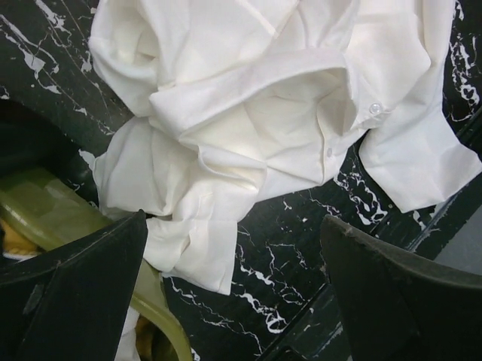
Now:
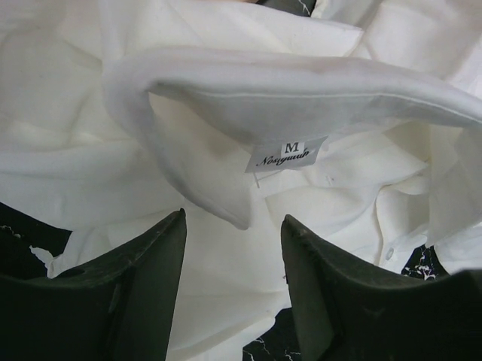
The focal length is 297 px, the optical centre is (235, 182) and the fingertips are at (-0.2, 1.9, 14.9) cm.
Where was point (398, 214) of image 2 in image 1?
[330, 119]
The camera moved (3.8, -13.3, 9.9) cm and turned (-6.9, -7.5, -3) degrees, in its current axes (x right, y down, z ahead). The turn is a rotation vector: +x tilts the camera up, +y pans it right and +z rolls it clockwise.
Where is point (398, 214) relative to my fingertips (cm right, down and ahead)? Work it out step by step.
In image 1: (330, 119)
Lens distortion: small
Corrected for the turn = (330, 119) rotated by (6.9, 7.5, 3) degrees = (384, 82)
Parallax in y = 82 − 214 = -132 px
Pixels from centre = 82 − 182 = -100 px
Depth = (focal length × move down − pixels from centre × move ahead) ÷ parallax = (297 × (-13.3) − (-100) × 9.9) ÷ (-132) = (-3950.1 − (-990)) ÷ (-132) = -2960.1 ÷ (-132) = 22.4 cm
Right of the camera = (x − centre x) × depth ÷ focal length = (398 − 235) × 22.4 ÷ 297 = 12.3 cm
Down from the camera = (y − centre y) × depth ÷ focal length = (214 − 182) × 22.4 ÷ 297 = 2.4 cm
From the fingertips = (right, down, depth) − fingertips = (12.3, 2.4, 22.4) − (-0.2, 1.9, 14.9) = (12.5, 0.5, 7.5) cm
If I closed now, would that point be between the fingertips? no
